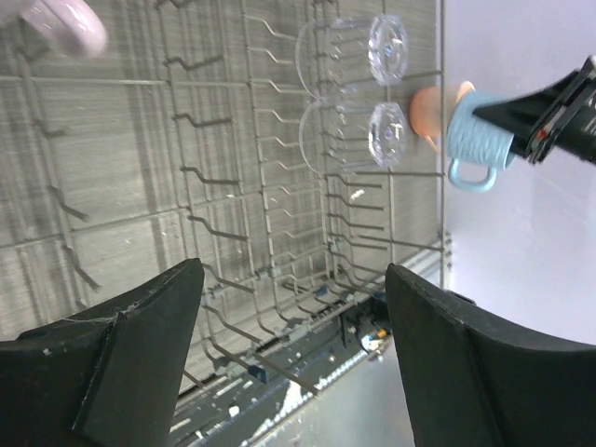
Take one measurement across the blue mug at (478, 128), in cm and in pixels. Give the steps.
Physical span: about 13.9 cm
Edges: (477, 91), (482, 191)
Apparent span = sqrt((482 - 477)^2 + (191 - 91)^2) = 100 px
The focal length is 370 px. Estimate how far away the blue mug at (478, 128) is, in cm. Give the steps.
Distance from the camera = focal length * physical span / apparent span = 370 * 13.9 / 100 = 51.4 cm
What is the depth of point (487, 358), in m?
0.07
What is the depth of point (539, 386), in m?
0.06
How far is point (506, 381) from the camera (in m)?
0.06
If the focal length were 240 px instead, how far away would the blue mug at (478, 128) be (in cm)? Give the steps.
Distance from the camera = focal length * physical span / apparent span = 240 * 13.9 / 100 = 33.4 cm
